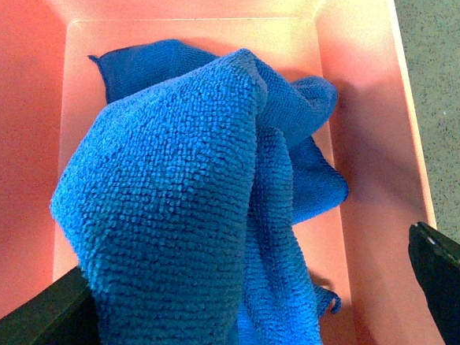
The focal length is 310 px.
Straight-line range from the fingertips to the pink bin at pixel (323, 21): 21.5 centimeters.
